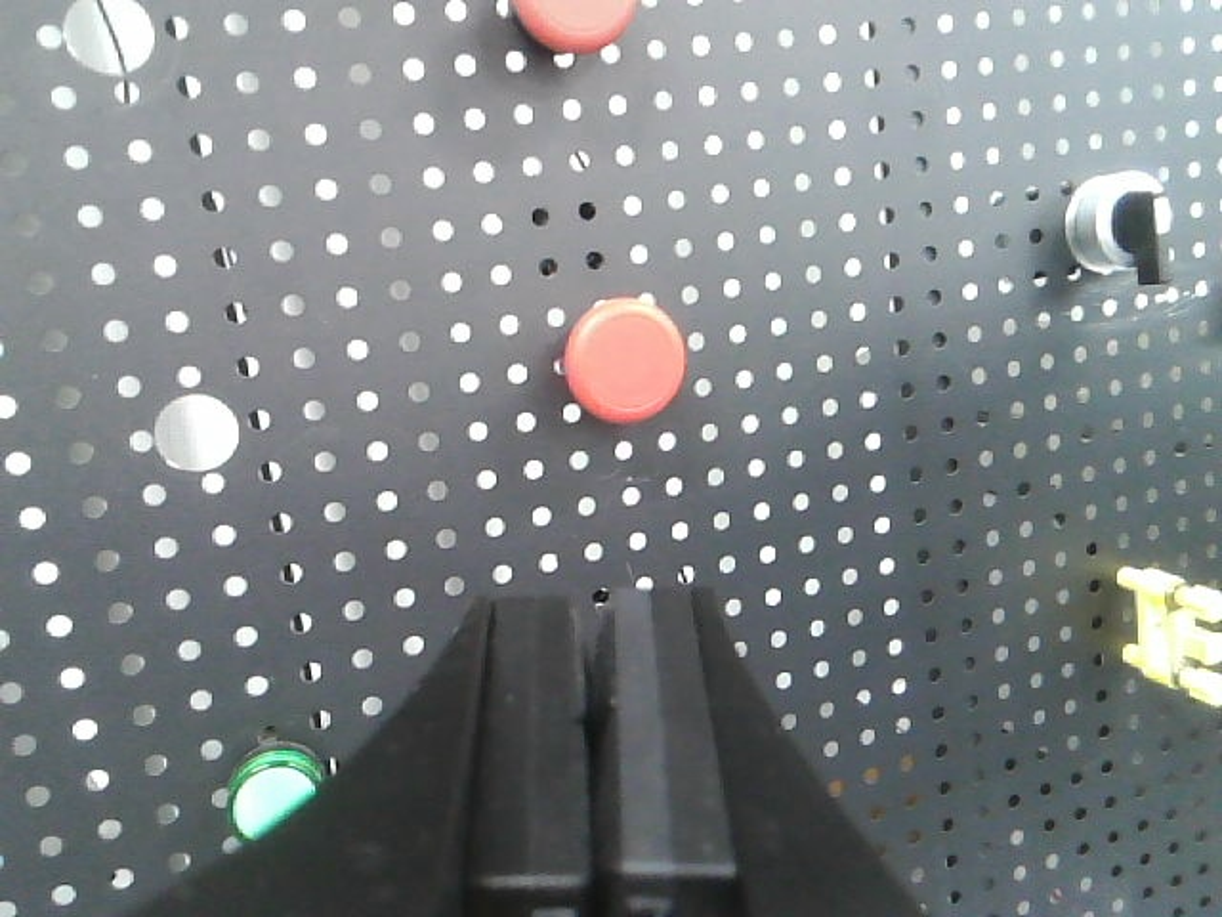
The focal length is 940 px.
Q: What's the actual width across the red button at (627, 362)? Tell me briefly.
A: The red button at (627, 362) is approximately 1.5 inches in width.
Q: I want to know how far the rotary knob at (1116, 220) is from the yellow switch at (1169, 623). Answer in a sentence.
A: The distance of the rotary knob at (1116, 220) from the yellow switch at (1169, 623) is about 6.0 inches.
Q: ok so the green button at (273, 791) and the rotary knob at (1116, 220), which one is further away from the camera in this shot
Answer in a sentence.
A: Of the green button at (273, 791) and the rotary knob at (1116, 220), the one with the larger depth is the rotary knob.
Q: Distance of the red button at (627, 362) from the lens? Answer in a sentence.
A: The photo places the red button at (627, 362) at a depth of 11.3 inches.
